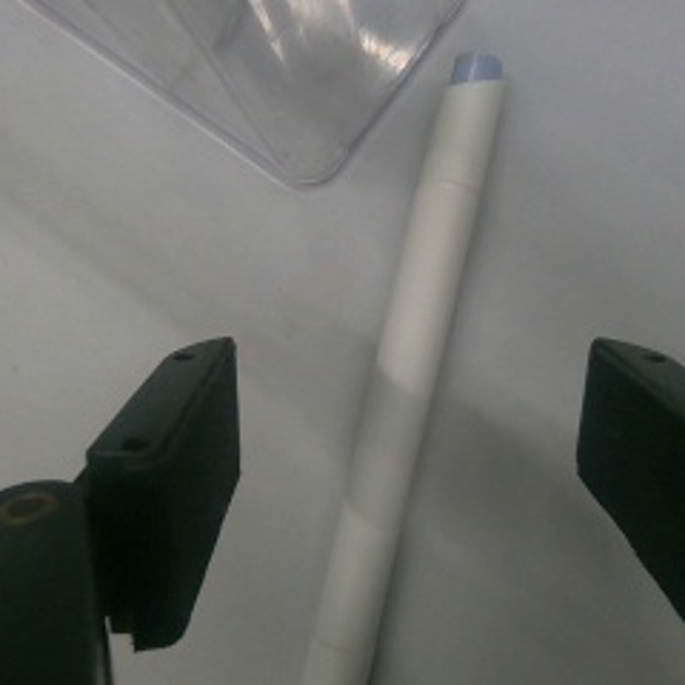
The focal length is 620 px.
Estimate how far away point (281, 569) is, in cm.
12.9
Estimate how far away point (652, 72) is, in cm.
13.0
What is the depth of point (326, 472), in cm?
13.0
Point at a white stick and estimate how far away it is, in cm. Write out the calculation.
Pixel: (415, 323)
Endpoints: (379, 365), (434, 378)
Span in pixels = √((434 − 379)² + (378 − 365)²) = 57 px
Physical span ≈ 1.1 cm
Distance = focal length × physical span ÷ span in pixels = 620 × 1.1 ÷ 57 = 12.0 cm
